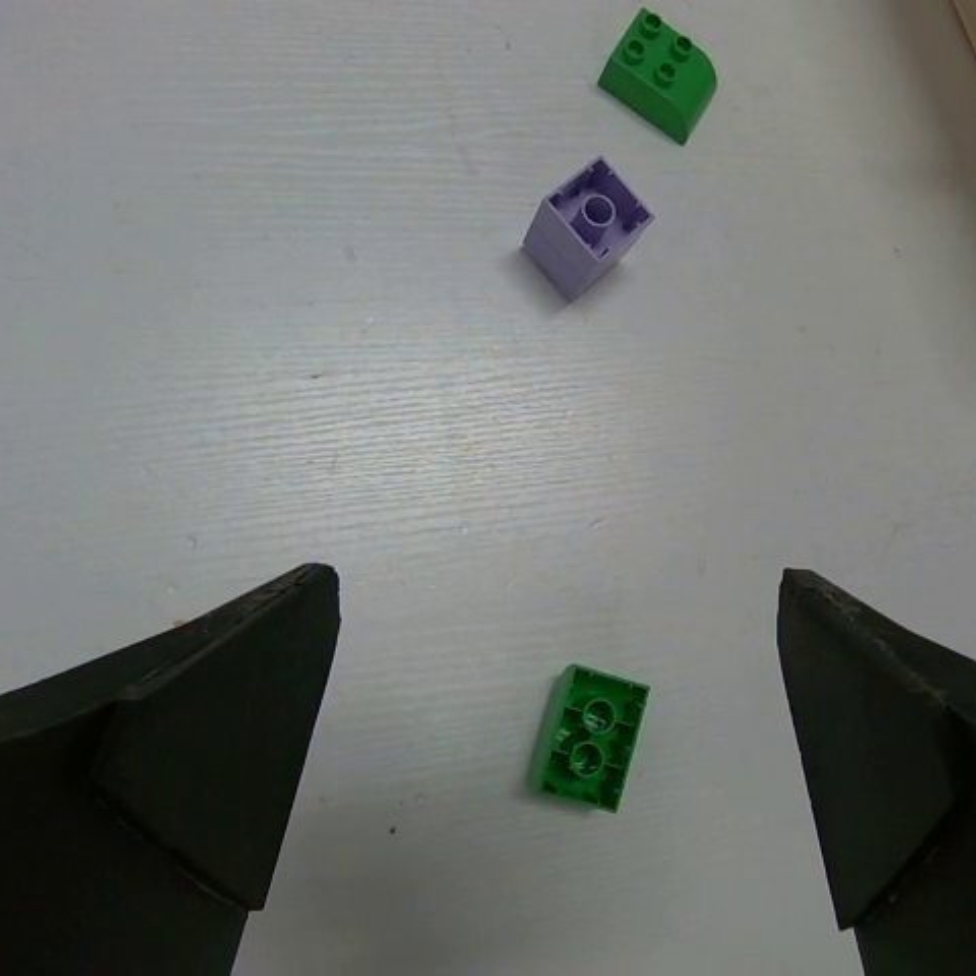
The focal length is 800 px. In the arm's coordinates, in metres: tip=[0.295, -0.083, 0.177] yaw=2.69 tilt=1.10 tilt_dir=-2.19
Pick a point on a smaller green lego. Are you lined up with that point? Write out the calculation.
Smaller green lego: at (659, 72)
Where the gripper would land if lowered vertically: (441, 618)
Error right in the picture: about 0.079 m
Error up in the picture: about 0.228 m
Picture right, in the arm's axes = (cos(yaw), sin(yaw)) = (cos(2.69), sin(2.69)) = (-0.900, 0.436)
Picture up, in the arm's axes = (-sin(yaw), cos(yaw)) = (-0.436, -0.900)
Move = error right * picture right + error up * picture up = 0.079 * (-0.900, 0.436) + 0.228 * (-0.436, -0.900) = (-0.171, -0.171) m
Goal = tip + move = (0.295, -0.083) + (-0.171, -0.171) = (0.124, -0.254) m
Length of the move = sqrt((-0.171)^2 + (-0.171)^2) = 0.242 m
Lined up (within 0.02 m)? 0.242 >= 0.02, so no
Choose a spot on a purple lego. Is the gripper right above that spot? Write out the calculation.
Purple lego: at (590, 222)
Where the gripper would land if lowered vertically: (441, 618)
Error right in the picture: about 0.043 m
Error up in the picture: about 0.144 m
Picture right, in the arm's axes = (cos(yaw), sin(yaw)) = (cos(2.69), sin(2.69)) = (-0.900, 0.436)
Picture up, in the arm's axes = (-sin(yaw), cos(yaw)) = (-0.436, -0.900)
Move = error right * picture right + error up * picture up = 0.043 * (-0.900, 0.436) + 0.144 * (-0.436, -0.900) = (-0.101, -0.111) m
Goal = tip + move = (0.295, -0.083) + (-0.101, -0.111) = (0.194, -0.194) m
Length of the move = sqrt((-0.101)^2 + (-0.111)^2) = 0.150 m
Lined up (within 0.02 m)? 0.150 >= 0.02, so no
